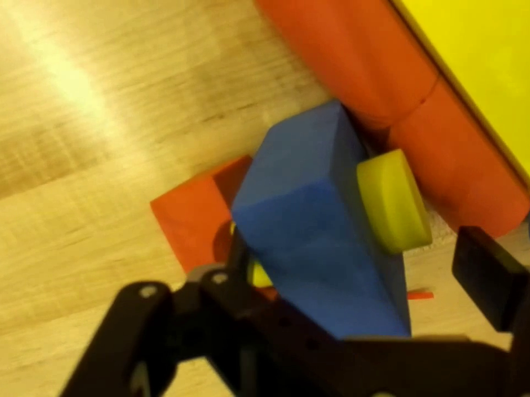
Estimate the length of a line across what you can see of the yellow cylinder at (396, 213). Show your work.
Real size ≈ 3.8 cm
Edge pixels: (377, 156), (409, 249)
Size in pixels = √((409 - 377)² + (249 - 156)²) = 98 px
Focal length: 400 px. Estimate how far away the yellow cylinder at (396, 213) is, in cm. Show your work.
Distance = focal length · real size / size in pixels = 400 · 3.8 / 98 = 15.5 cm
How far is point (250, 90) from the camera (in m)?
0.196
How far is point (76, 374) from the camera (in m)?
0.081
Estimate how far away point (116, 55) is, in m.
0.188
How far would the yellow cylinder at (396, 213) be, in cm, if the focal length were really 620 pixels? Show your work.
Distance = focal length · real size / size in pixels = 620 · 3.8 / 98 = 24.0 cm
